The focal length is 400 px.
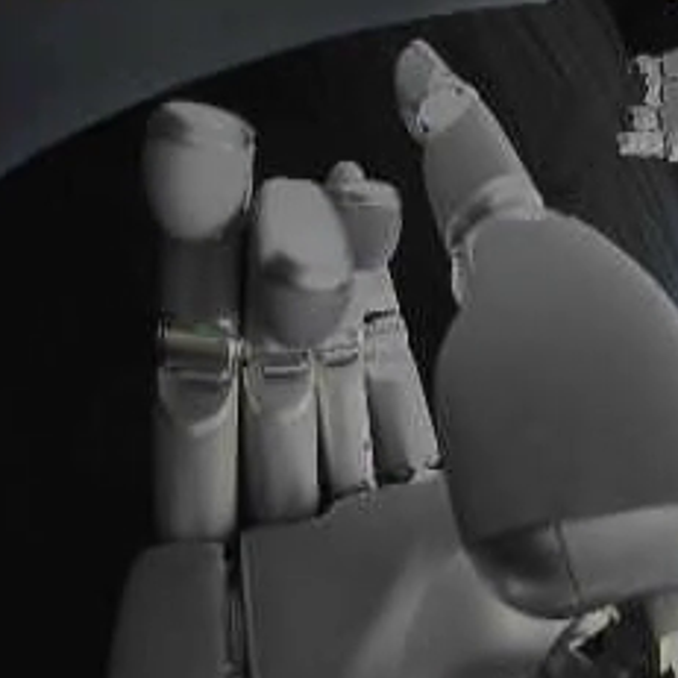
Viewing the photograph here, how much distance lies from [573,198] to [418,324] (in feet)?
2.463

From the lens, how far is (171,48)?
213 mm

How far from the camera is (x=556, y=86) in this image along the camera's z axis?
3.713 feet

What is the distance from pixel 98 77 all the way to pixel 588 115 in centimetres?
164.5

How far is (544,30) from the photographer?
118.9cm

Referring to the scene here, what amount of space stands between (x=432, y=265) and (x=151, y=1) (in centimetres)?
60.5

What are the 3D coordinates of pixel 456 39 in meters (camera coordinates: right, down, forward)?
(0.285, -0.625, 0.870)

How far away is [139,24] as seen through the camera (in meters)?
0.179

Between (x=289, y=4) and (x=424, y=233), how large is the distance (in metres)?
0.508

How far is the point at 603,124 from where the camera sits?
1.313 m

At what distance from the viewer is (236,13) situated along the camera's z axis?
0.220 meters

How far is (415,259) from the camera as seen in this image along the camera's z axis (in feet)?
2.267

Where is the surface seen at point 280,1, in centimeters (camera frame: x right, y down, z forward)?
(-5.0, -18.1, 23.3)

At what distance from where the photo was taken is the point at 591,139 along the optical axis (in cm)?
120.3

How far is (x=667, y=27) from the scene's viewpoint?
1.640 m

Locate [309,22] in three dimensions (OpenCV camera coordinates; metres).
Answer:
(-0.033, -0.201, 0.279)
